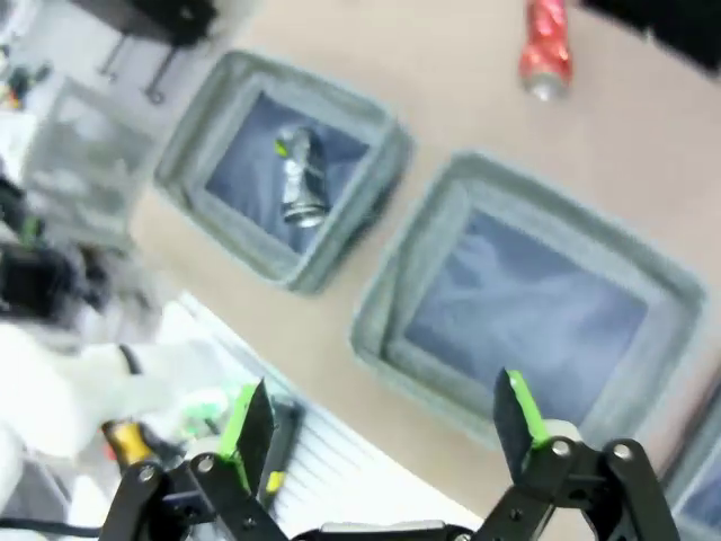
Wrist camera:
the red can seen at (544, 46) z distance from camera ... 14.5 inches.
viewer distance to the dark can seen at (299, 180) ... 17.7 inches.
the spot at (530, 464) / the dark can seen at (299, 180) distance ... 16.1 inches.
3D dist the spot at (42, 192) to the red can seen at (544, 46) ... 81.3 inches.
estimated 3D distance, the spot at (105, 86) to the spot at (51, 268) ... 49.7 inches.
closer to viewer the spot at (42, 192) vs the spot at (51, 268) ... The spot at (42, 192).
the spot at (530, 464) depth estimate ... 3.4 inches.
